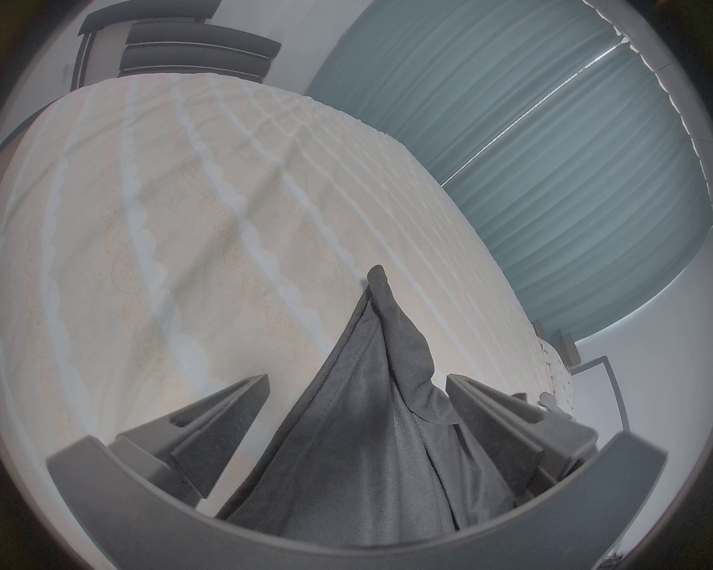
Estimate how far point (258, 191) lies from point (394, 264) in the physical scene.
17.7 cm.
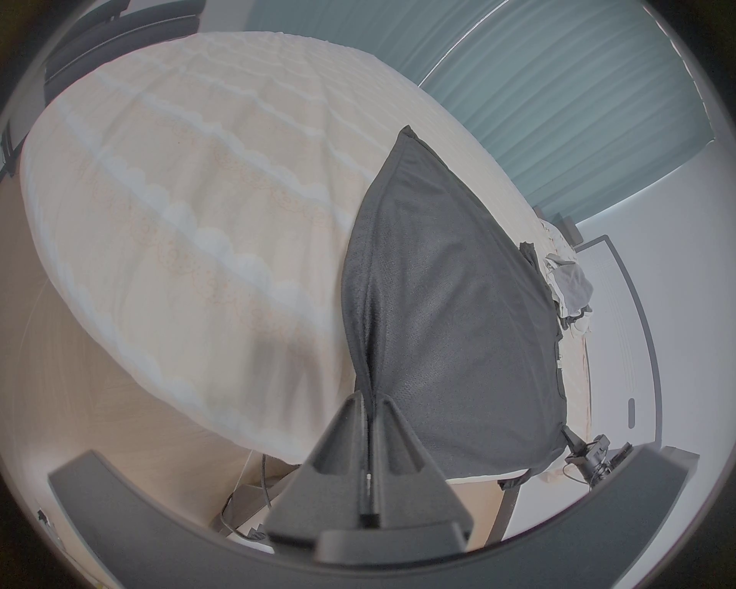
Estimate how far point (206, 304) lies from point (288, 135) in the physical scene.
16.6 cm.
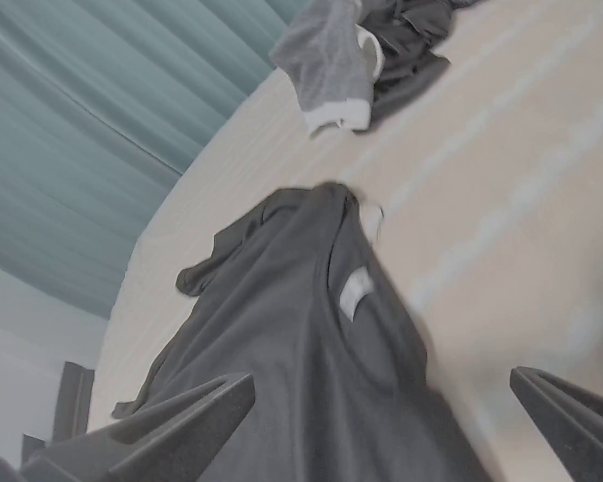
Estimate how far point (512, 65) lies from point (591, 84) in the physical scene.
7.9 cm.
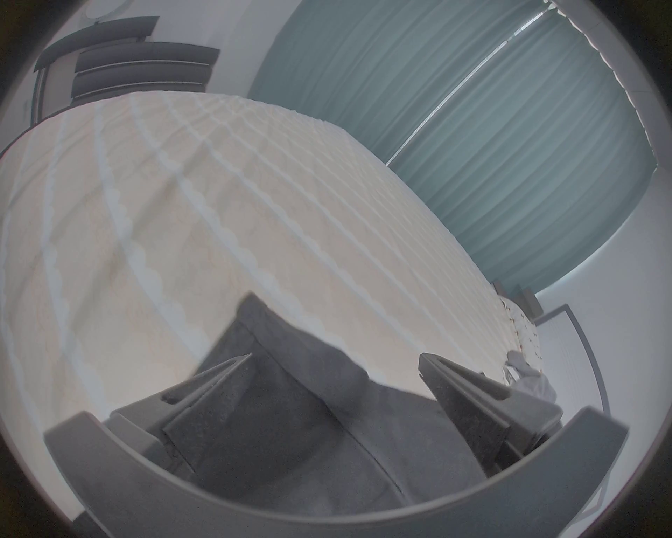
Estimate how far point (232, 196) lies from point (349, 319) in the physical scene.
19.1 cm.
